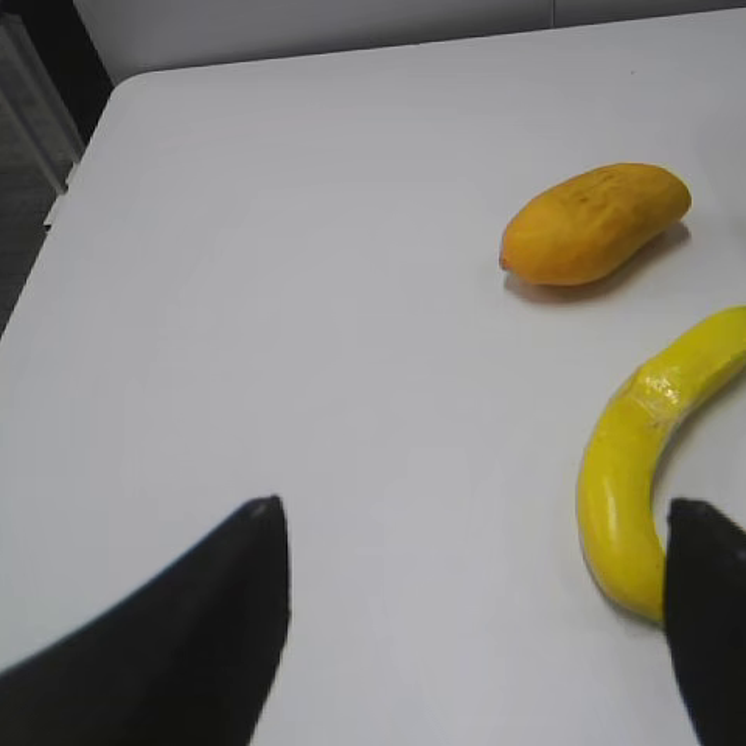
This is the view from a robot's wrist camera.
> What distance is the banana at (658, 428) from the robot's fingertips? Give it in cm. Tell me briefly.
The fingertips are 24.0cm from the banana at (658, 428).
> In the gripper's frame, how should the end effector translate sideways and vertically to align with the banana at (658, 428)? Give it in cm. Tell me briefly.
You'd move 8.5cm to the right and 8.0cm down.
